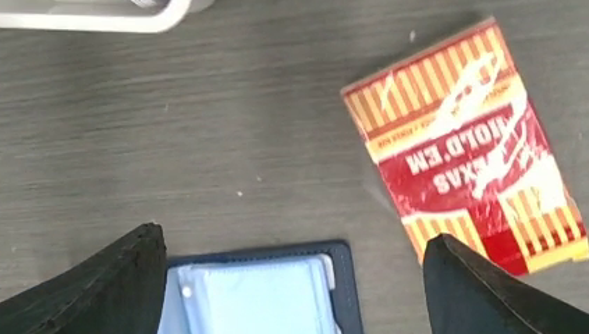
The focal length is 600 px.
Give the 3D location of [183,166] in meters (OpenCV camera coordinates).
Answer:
(-0.052, 0.000, 0.281)

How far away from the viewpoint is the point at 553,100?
0.817 ft

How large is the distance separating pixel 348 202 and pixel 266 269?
0.049 meters

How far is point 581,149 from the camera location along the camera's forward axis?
0.251 m

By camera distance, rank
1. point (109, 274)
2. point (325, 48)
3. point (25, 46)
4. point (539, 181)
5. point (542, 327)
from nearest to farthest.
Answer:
1. point (542, 327)
2. point (109, 274)
3. point (539, 181)
4. point (325, 48)
5. point (25, 46)

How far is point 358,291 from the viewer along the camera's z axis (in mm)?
280

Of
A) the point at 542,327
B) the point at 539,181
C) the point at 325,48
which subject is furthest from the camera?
the point at 325,48

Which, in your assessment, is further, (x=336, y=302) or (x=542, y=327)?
(x=336, y=302)

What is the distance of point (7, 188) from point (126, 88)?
0.269 feet

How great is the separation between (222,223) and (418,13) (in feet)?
0.423

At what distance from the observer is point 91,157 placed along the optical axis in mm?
288

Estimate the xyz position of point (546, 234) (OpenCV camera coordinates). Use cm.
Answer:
(10.1, 2.7, 23.7)

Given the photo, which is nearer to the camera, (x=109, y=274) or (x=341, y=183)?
(x=109, y=274)

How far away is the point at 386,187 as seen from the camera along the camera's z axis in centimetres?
26.7

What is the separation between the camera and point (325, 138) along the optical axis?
0.878 feet

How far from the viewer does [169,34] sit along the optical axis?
27.0 cm

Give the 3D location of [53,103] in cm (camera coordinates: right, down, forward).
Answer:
(-11.4, -3.0, 28.6)

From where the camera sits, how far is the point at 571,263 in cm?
26.1

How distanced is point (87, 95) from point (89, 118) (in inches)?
0.44

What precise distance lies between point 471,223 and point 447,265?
0.126 metres

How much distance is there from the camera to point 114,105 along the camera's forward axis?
0.921 feet

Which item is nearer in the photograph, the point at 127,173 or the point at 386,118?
the point at 386,118

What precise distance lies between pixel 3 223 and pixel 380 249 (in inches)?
7.38
